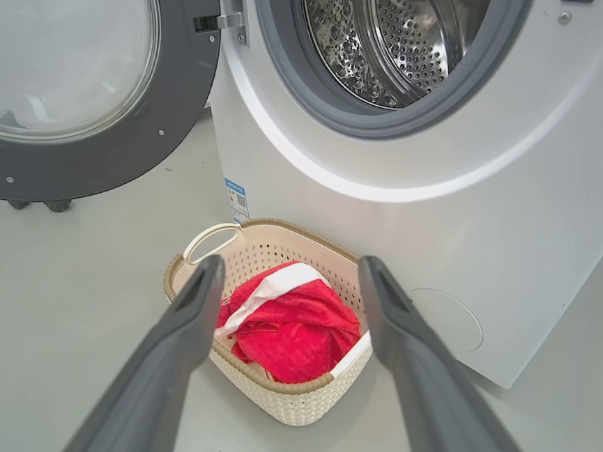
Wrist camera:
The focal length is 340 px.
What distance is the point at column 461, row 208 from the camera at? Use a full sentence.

Relative to the camera, the point at column 461, row 208 sits at a depth of 0.377 m.

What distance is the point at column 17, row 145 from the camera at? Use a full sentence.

Relative to the camera, the point at column 17, row 145 sits at a depth of 0.374 m.

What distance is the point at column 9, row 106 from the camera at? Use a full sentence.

Relative to the camera, the point at column 9, row 106 sits at a depth of 0.353 m.

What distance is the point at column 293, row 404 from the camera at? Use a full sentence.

Relative to the camera, the point at column 293, row 404 sits at a depth of 0.353 m.

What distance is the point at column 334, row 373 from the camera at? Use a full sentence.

Relative to the camera, the point at column 334, row 373 sits at a depth of 0.334 m.

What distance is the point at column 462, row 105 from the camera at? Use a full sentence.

Relative to the camera, the point at column 462, row 105 sits at a depth of 0.355 m.

